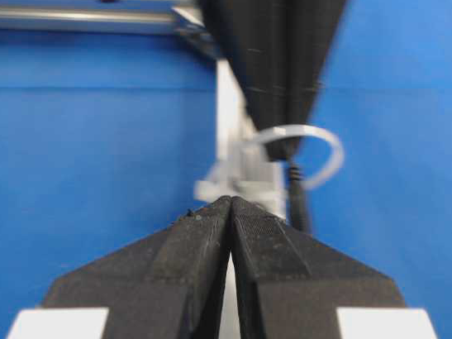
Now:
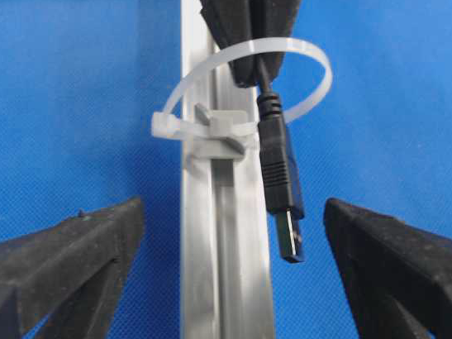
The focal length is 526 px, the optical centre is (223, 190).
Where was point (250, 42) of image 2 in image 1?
[279, 128]
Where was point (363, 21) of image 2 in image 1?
[364, 117]
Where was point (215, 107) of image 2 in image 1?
[245, 179]
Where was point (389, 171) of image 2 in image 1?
[387, 236]
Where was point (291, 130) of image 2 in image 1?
[305, 201]
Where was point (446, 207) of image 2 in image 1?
[435, 265]
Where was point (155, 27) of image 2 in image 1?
[195, 120]
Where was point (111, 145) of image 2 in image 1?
[158, 210]
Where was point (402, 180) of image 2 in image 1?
[397, 243]
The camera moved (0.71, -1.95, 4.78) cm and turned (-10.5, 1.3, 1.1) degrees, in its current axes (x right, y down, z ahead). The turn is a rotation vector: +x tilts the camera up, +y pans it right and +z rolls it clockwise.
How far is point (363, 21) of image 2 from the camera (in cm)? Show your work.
Same point in image 1: (364, 117)
Lens distortion: small
Corrected for the turn = (364, 117) rotated by (10.5, -1.3, -1.1) degrees = (355, 13)
Disparity in x = 355 - 363 = -8 px, too small to triangulate
Depth: about 26.2 cm
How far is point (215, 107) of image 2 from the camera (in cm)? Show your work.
Same point in image 1: (245, 179)
Lens distortion: small
Corrected for the turn = (245, 179) rotated by (10.5, -1.3, -1.1) degrees = (232, 81)
Disparity in y = 81 - 107 = -26 px
Pixels from centre = 81 - 190 = -109 px
Depth = (focal length * move down - pixels from centre * move ahead) / disparity = (526 * (-1.95) - (-109) * 4.78) / (-26) = (-1025.7 - (-521.02)) / (-26) = -504.68 / (-26) = 19.4 cm
